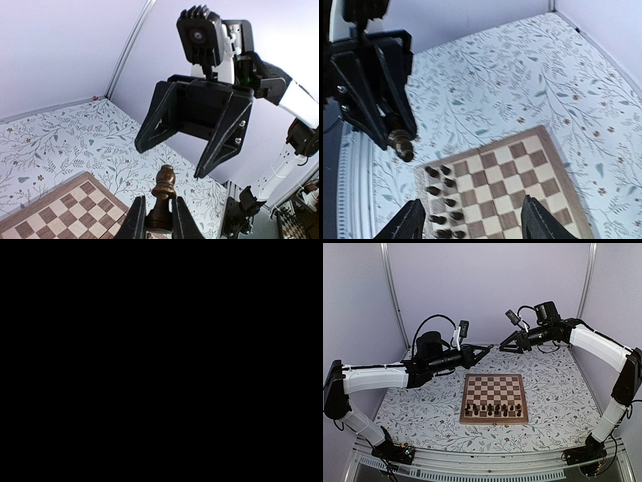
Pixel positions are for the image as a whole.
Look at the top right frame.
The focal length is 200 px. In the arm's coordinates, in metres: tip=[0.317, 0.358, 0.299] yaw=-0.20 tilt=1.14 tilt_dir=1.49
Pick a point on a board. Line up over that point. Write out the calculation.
Board: at (529, 174)
Spot straight below the gripper: (510, 231)
Error right in the image ≈ 0.044 m
Error up in the image ≈ 0.099 m
Image right, in the arm's axes = (cos(yaw), sin(yaw)) = (cos(-0.20), sin(-0.20)) = (0.980, -0.199)
Image up, in the arm's axes = (-sin(yaw), cos(yaw)) = (0.199, 0.980)
Move = error right * image right + error up * image up = 0.044 * (0.980, -0.199) + 0.099 * (0.199, 0.980) = (0.063, 0.088) m
Goal = tip + move = (0.317, 0.358) + (0.063, 0.088) = (0.380, 0.446) m
Length of the move = sqrt(0.063^2 + 0.088^2) = 0.108 m
Lined up to begin with (within 0.02 m)? 0.108 >= 0.02, so no
